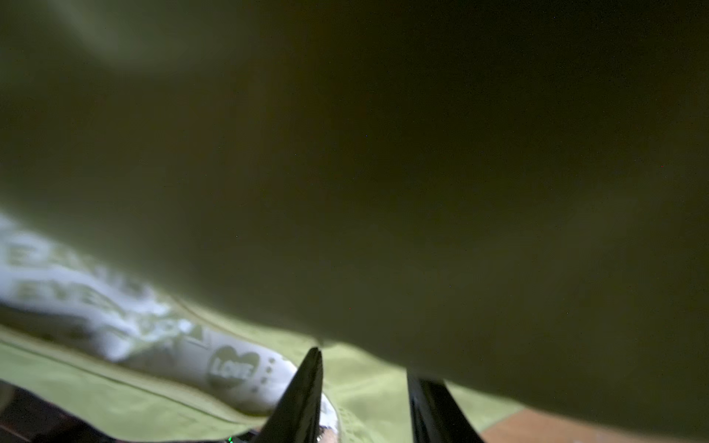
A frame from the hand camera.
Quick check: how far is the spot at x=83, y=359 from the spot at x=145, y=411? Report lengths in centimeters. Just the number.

5.2

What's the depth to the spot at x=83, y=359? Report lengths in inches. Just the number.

5.3

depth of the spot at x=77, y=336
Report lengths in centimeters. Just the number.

13.5

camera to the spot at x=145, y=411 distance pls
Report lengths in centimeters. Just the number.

16.0

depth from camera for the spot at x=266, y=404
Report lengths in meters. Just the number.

0.163

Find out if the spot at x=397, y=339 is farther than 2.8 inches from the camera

Yes

